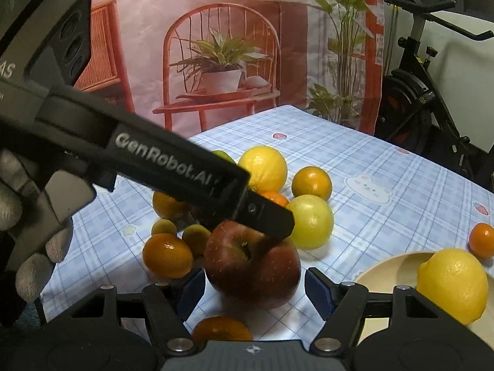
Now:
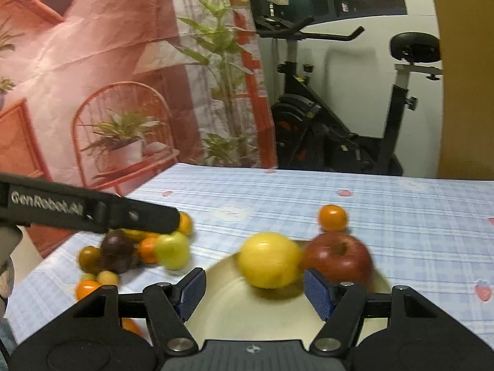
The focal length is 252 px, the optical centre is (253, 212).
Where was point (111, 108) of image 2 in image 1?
[216, 28]
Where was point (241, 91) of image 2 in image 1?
[359, 51]
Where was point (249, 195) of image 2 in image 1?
[385, 171]
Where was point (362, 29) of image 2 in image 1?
[491, 34]
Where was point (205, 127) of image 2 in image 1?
[314, 77]
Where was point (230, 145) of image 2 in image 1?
[334, 103]
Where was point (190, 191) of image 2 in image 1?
[310, 142]
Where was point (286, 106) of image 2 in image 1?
[397, 82]
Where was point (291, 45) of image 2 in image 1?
[418, 23]
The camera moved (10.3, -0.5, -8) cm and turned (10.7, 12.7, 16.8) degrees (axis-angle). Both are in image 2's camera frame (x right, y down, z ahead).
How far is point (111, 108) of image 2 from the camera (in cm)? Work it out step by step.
In image 1: (216, 28)
Lens distortion: too large to triangulate
Depth ≈ 74.9 cm
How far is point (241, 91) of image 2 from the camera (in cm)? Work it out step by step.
In image 1: (359, 51)
Lens distortion: too large to triangulate
Depth ≈ 104.9 cm
